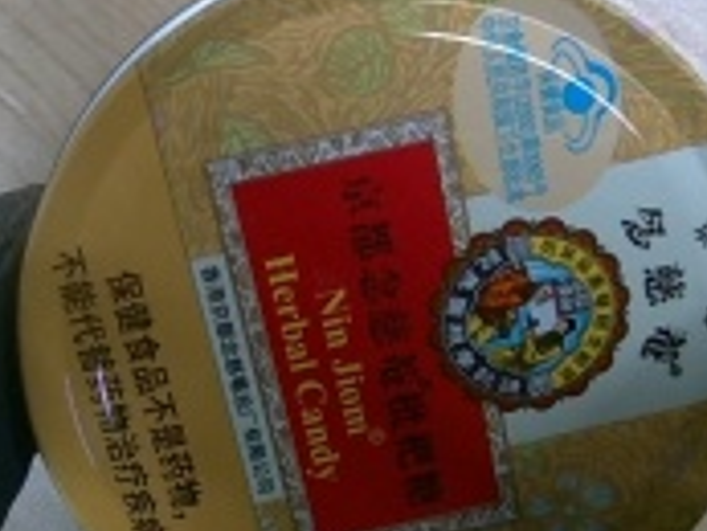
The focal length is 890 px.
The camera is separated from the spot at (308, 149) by 6.4 centimetres.
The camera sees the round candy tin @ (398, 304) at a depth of 6.9 centimetres.
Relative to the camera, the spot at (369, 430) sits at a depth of 7.2 centimetres.
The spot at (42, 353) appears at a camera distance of 6.8 centimetres.
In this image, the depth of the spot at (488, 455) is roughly 7.3 centimetres.
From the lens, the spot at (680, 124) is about 6.6 centimetres away.
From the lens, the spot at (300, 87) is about 6.2 centimetres away.
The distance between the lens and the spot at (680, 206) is 6.9 centimetres.
